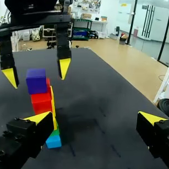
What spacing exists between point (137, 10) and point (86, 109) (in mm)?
4032

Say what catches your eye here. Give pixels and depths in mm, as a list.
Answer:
- purple cube (36, 81): 163 mm

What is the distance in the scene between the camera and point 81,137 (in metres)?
0.245

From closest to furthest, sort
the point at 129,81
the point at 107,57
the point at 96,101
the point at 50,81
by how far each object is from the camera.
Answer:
the point at 96,101
the point at 50,81
the point at 129,81
the point at 107,57

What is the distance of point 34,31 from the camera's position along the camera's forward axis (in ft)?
11.558

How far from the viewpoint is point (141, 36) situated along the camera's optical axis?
3.201 m

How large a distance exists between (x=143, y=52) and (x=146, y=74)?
62.06 inches

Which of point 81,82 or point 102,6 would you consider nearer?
point 81,82

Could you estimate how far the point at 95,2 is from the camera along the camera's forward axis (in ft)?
11.509

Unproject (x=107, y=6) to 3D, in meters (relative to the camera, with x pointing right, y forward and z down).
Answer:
(0.793, 3.658, -2.977)

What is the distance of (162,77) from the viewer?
208.1 centimetres

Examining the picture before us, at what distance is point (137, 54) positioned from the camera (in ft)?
10.169

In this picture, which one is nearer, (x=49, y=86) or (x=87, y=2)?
(x=49, y=86)

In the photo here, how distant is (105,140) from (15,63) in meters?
0.522

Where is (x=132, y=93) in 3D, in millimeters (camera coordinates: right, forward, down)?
(170, 388, 36)

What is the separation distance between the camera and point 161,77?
208.9 centimetres

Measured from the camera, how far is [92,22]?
394.0 cm

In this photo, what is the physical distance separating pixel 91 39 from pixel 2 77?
156.57 inches
